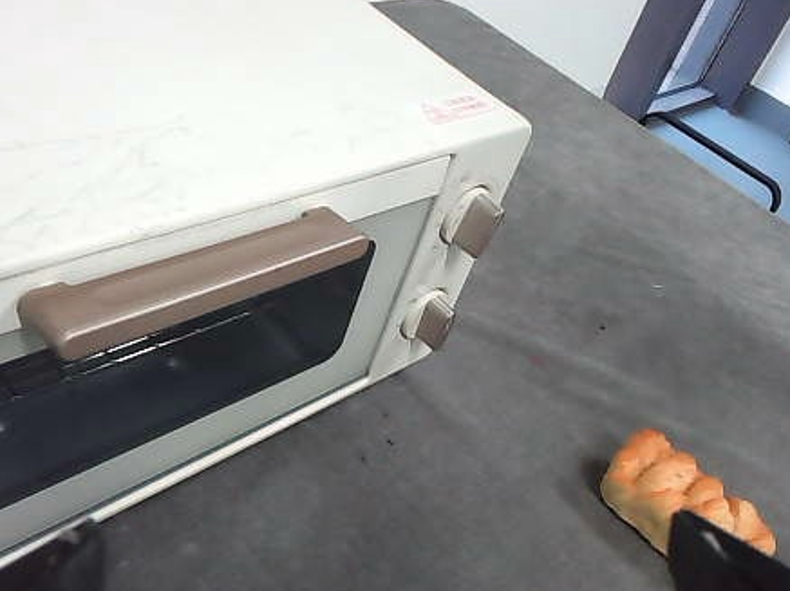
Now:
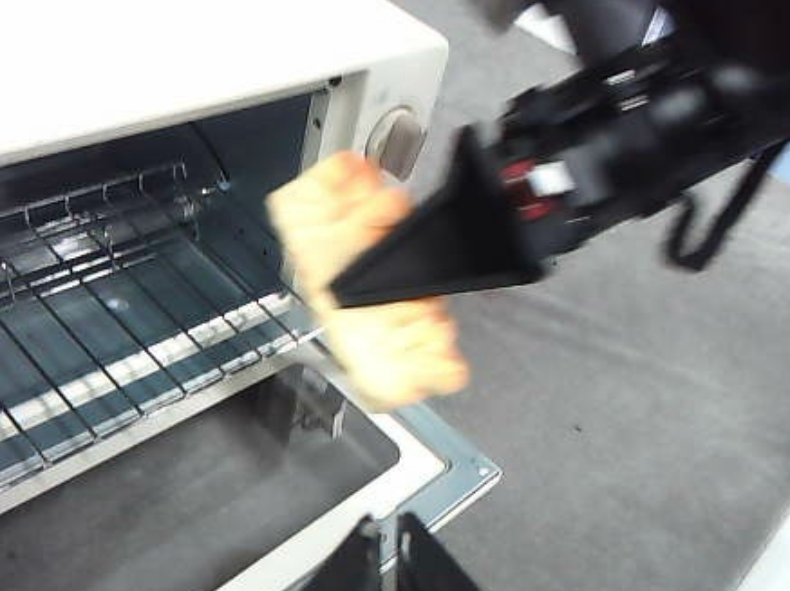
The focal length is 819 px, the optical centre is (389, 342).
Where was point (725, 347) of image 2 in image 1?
[773, 425]
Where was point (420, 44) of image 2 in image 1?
[505, 125]
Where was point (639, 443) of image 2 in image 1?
hidden
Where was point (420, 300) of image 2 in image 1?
moved
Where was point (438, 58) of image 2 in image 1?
[522, 138]
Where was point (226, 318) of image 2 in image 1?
[286, 386]
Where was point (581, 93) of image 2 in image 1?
moved
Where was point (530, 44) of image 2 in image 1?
[572, 94]
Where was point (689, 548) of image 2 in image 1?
out of view
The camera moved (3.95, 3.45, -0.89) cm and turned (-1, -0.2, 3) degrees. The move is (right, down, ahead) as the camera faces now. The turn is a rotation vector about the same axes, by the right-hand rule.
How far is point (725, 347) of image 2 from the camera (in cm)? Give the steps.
Match in image 1: (773, 425)
Lens distortion: small
Corrected for the turn = (773, 425) rotated by (1, 0.2, -3) degrees = (779, 390)
Disparity in x = 779 - 725 = 54 px
Pixels from centre = 779 - 389 = 390 px
Depth = (focal length * move right - pixels from centre * move ahead) / disparity = (819 * 3.95 - 390 * (-0.89)) / 54 = (3235.05 - (-347.1)) / 54 = 3582.15 / 54 = 66.3 cm
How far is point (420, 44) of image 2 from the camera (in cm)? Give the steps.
Match in image 1: (505, 125)
Lens distortion: small
Corrected for the turn = (505, 125) rotated by (1, 0.2, -3) degrees = (497, 104)
Disparity in x = 497 - 420 = 77 px
Pixels from centre = 497 - 389 = 108 px
Depth = (focal length * move right - pixels from centre * move ahead) / disparity = (819 * 3.95 - 108 * (-0.89)) / 77 = (3235.05 - (-96.12)) / 77 = 3331.17 / 77 = 43.3 cm
